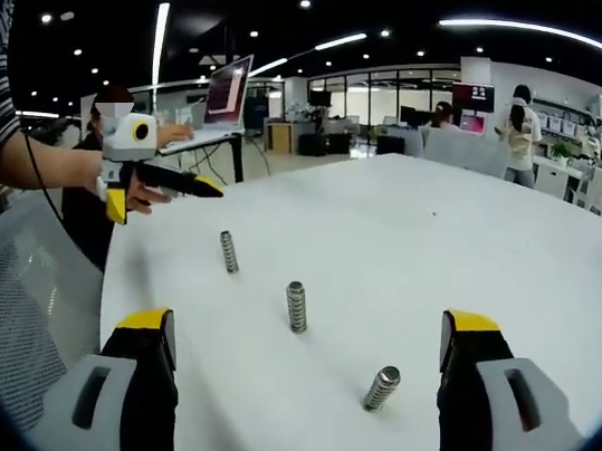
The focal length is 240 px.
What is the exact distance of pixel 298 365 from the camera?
179 millimetres

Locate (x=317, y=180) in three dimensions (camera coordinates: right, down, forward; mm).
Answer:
(50, -134, 692)

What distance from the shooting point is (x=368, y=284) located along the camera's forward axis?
273 millimetres

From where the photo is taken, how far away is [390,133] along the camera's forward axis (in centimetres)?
437.7

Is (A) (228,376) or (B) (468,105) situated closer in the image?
(A) (228,376)

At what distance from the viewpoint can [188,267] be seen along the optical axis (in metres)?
0.314

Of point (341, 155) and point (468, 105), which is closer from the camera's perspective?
point (468, 105)

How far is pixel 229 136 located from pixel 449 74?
17.945 ft

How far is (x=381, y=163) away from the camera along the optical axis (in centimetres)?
90.3

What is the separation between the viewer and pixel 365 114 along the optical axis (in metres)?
5.113

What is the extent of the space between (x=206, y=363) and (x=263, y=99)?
575.2cm

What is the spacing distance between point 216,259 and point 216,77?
31.54 inches

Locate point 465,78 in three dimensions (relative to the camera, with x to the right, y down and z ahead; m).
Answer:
(3.284, -2.846, 3.162)

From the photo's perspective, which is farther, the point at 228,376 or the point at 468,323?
the point at 228,376

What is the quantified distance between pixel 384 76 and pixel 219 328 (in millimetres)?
6088

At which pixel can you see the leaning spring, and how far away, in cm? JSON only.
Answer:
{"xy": [380, 389], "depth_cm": 11.7}

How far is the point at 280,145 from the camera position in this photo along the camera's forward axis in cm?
500.7

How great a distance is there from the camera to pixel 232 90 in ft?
2.184
